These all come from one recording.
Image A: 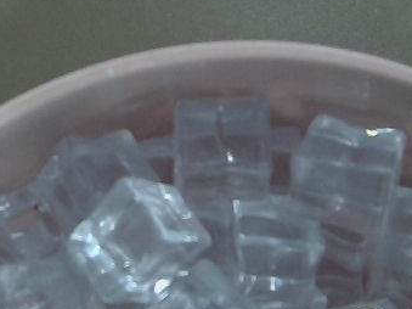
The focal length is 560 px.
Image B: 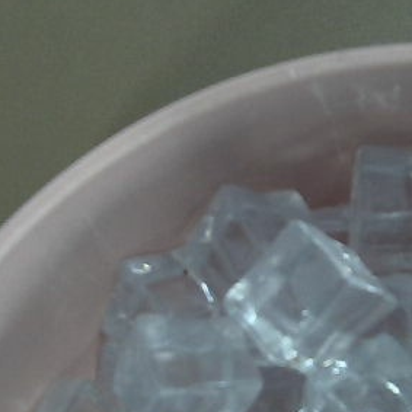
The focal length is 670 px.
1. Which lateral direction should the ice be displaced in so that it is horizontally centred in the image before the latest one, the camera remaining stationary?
right
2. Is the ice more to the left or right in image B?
right
